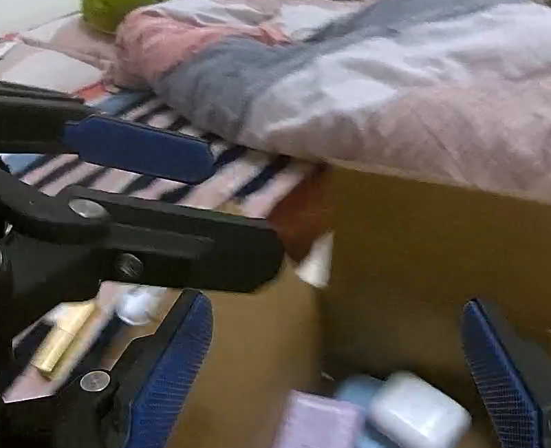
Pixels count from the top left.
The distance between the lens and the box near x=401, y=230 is 196 millimeters.
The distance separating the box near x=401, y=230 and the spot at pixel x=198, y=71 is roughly 489 millimeters.
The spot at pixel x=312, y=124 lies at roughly 466 millimeters from the camera.
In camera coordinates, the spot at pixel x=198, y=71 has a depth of 592 millimeters.
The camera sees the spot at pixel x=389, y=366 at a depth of 246 millimeters.
